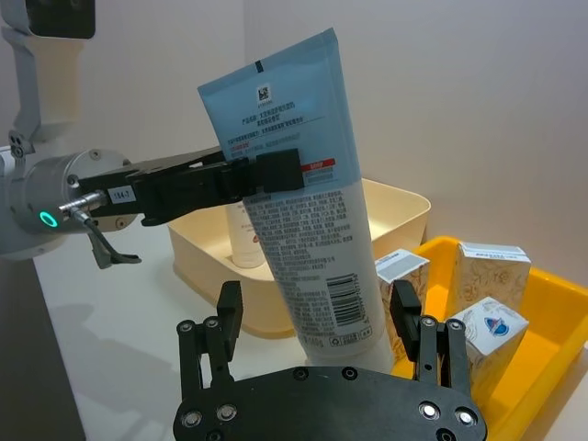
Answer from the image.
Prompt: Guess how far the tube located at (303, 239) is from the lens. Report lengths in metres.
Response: The tube located at (303, 239) sits about 0.177 meters away.

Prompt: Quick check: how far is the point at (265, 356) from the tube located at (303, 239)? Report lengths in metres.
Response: The distance is about 0.235 meters.

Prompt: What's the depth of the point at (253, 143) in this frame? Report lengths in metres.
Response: Close to 0.171 meters.

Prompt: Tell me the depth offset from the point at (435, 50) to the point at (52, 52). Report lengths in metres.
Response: My estimate is -0.270 meters.

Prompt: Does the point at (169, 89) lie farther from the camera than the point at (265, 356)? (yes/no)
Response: Yes.

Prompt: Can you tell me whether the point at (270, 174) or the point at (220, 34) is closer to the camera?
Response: The point at (270, 174), I think.

